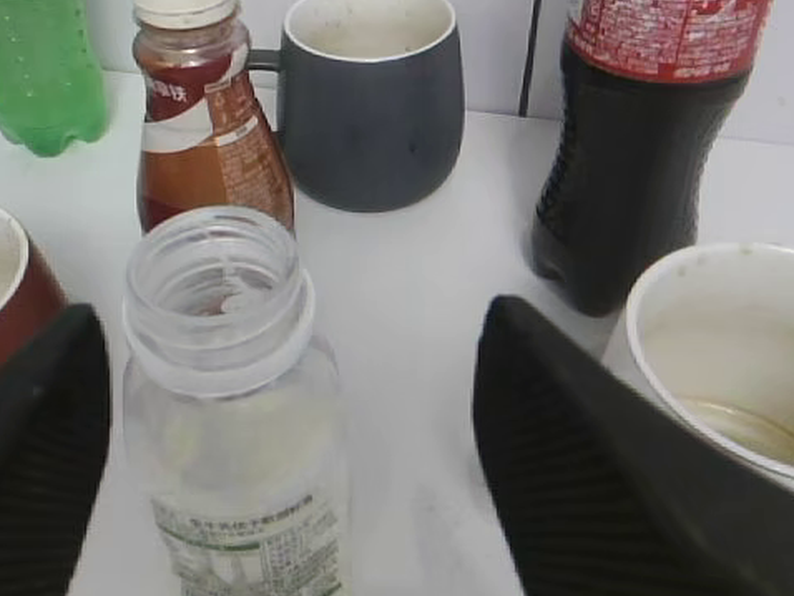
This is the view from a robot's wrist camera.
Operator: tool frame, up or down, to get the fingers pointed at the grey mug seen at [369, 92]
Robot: down
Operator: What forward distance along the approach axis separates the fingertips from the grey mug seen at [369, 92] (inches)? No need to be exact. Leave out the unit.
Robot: 9
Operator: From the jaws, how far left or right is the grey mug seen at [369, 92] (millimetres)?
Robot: 35 to the right
